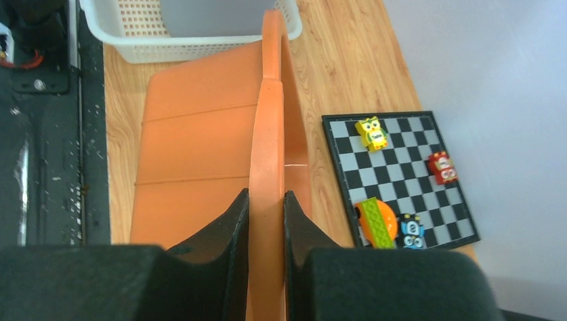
Q1. Which sits in front relative to the camera, the black base rail located at (44, 99) or the point at (162, 249)? Use a full sentence.
A1. Comparing how far the black base rail located at (44, 99) and the point at (162, 249) are from the camera, the nearer is the point at (162, 249).

Q2. Please report the distance between the lens and the point at (117, 45). Use centimetres. No need to be exact. Use a full sentence.
A2. The estimated depth of the point at (117, 45) from the camera is 43 cm.

Q3. Identify the one closer to the camera: the point at (432, 96) or the point at (271, 31). Use a full sentence.
A3. Between the point at (432, 96) and the point at (271, 31), the one closer to the camera is the point at (271, 31).

Q4. Please tell me the depth of the point at (463, 84) as seen from the camera. Use centimetres. No need to be exact. Use a full sentence.
A4. The estimated depth of the point at (463, 84) from the camera is 64 cm.

Q5. Compared with the point at (36, 87), is the point at (532, 189) closer to the camera? Return a boolean.
A5. false

Q6. Estimate the distance that separates the point at (463, 84) and the black base rail located at (44, 99). Use centimetres. No need to be exact. Use a full sentence.
A6. distance from the point at (463, 84) to the black base rail located at (44, 99) is roughly 80 cm

Q7. Distance from the point at (432, 96) to the point at (532, 189)? Use centimetres. No need to be exact. Use a full sentence.
A7. The real-world distance between the point at (532, 189) and the point at (432, 96) is approximately 29 cm.

